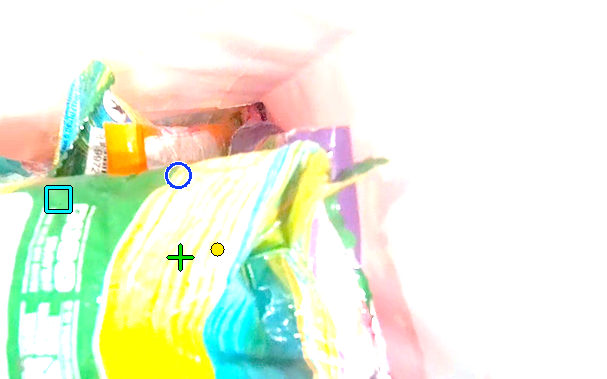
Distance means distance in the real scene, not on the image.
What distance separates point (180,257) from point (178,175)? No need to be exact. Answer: 2 centimetres
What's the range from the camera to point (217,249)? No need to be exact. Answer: 8 centimetres
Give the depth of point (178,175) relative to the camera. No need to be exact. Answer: 9 centimetres
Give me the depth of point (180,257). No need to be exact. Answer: 8 centimetres
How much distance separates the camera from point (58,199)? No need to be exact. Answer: 8 centimetres
